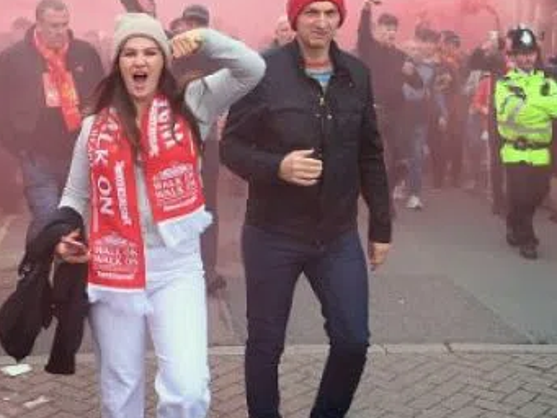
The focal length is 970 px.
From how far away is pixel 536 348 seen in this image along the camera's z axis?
6.13m

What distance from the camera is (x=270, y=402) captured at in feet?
13.4

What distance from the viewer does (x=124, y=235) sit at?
350 cm

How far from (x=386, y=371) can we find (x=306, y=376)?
1.57 feet

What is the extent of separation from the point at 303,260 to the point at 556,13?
15707mm

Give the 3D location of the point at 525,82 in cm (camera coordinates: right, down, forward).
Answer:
(209, -108, 851)

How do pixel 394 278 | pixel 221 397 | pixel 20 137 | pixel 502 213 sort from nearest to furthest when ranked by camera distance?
pixel 221 397
pixel 20 137
pixel 394 278
pixel 502 213

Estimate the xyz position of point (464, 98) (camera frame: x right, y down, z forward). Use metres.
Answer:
(2.49, -1.48, 13.36)

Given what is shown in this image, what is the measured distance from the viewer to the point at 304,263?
4.05 m

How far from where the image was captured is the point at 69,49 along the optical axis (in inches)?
265

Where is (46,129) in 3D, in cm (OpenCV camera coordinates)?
(-159, -54, 657)

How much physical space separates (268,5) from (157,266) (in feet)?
48.2

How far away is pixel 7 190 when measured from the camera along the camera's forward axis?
10632 mm

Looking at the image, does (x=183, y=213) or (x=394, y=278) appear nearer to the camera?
(x=183, y=213)

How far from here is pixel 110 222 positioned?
353cm

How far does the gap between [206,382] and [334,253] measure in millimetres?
795

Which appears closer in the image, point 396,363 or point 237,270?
point 396,363

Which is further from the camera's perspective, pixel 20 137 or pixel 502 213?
pixel 502 213

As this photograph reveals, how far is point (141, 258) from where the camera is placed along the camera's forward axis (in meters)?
3.51

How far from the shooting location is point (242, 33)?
678 inches

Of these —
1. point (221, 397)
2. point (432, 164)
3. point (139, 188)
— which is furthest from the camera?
point (432, 164)

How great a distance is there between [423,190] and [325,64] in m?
8.90

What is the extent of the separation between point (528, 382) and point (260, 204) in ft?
7.46
